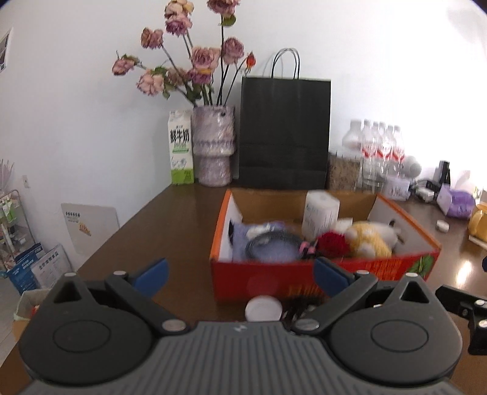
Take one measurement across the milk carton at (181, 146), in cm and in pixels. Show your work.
Actual size ≈ 7.1 cm
Edges: (169, 147), (192, 146)
Size in the image = √((192 − 169)² + (147 − 146)²) = 23 px
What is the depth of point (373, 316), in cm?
5.6
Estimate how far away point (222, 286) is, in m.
0.25
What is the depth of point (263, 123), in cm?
60.7
